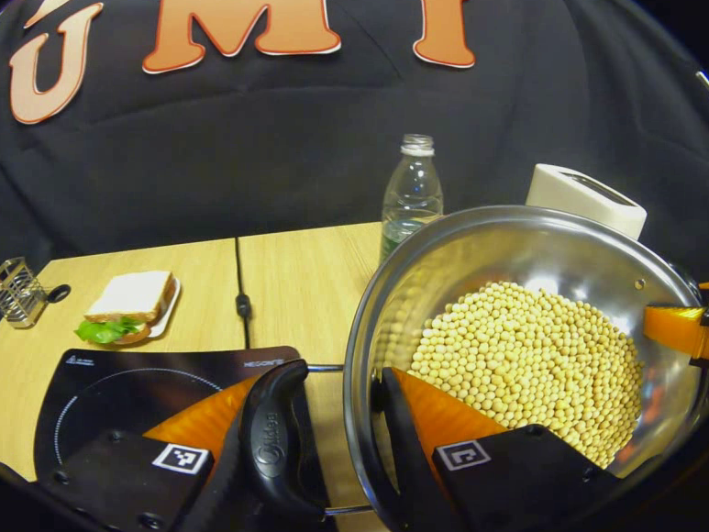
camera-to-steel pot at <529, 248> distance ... 21.9 cm
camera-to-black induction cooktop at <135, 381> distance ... 20.3 cm
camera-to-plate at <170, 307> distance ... 33.9 cm
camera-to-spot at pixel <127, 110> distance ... 32.7 cm
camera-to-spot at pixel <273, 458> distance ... 7.4 cm
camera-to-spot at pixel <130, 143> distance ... 37.3 cm
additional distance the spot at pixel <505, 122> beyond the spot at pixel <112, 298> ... 22.7 cm
